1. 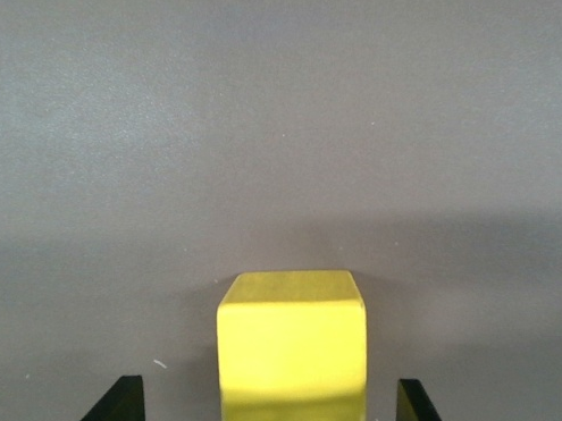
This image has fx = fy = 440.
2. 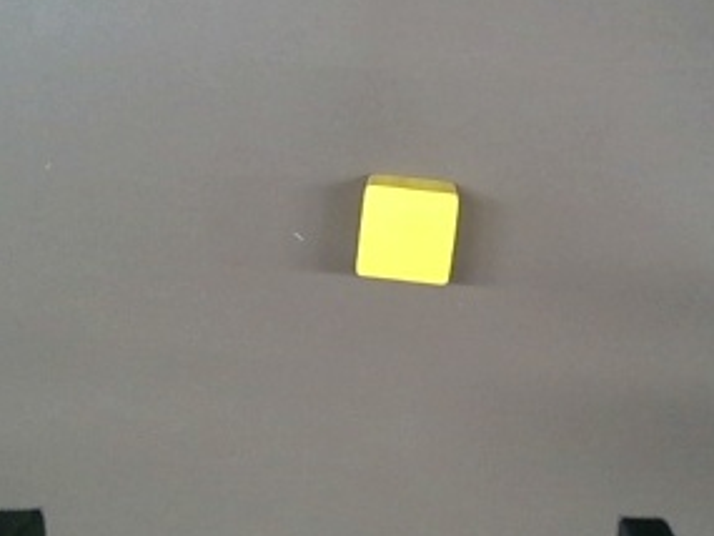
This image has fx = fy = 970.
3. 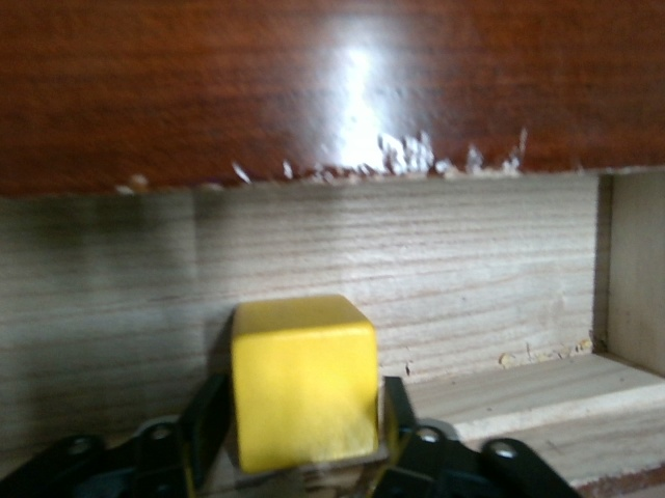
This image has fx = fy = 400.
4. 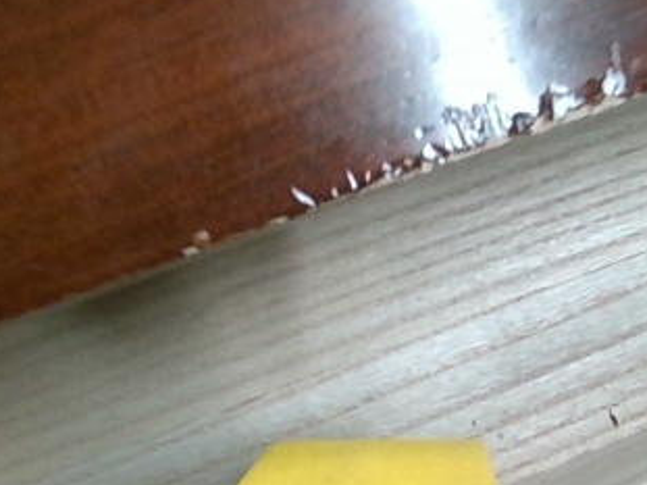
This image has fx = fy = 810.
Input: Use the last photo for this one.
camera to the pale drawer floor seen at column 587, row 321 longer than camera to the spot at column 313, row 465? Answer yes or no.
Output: Yes.
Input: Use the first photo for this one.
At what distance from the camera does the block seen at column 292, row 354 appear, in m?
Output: 0.141m.
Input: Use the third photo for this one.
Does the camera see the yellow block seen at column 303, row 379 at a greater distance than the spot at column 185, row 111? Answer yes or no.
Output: Yes.
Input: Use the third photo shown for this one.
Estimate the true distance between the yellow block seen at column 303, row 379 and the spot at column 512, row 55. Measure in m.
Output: 0.113m.
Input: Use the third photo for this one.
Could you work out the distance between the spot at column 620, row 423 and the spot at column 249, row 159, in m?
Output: 0.190m.
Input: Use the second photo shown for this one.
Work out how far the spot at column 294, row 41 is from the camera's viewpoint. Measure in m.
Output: 0.540m.
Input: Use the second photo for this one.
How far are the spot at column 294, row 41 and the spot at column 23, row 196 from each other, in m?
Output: 0.182m.
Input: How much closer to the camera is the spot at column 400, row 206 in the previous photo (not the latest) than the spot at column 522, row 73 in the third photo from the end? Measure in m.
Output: 0.346m.
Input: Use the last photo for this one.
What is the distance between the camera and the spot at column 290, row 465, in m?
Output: 0.164m.
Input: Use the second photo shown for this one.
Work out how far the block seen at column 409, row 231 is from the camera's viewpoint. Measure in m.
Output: 0.507m.
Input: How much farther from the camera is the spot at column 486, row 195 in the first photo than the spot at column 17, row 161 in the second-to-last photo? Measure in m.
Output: 0.104m.
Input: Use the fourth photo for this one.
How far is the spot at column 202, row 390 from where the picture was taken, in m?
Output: 0.247m.
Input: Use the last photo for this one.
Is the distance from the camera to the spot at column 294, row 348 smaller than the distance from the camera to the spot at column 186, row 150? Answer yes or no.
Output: No.
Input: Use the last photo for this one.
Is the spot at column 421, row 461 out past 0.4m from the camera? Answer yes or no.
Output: No.
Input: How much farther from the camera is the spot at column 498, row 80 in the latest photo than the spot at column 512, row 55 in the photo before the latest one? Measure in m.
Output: 0.065m.
